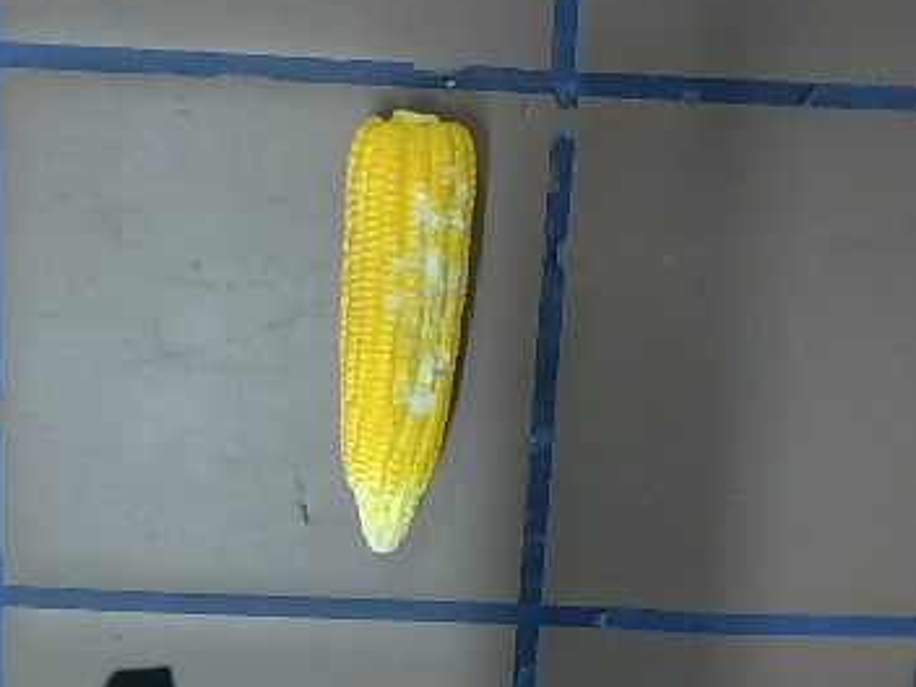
the corn @ [409, 209] real-world length (m)	0.183
the corn @ [409, 209] - width (m)	0.048
measured depth of the corn @ [409, 209] (m)	0.463
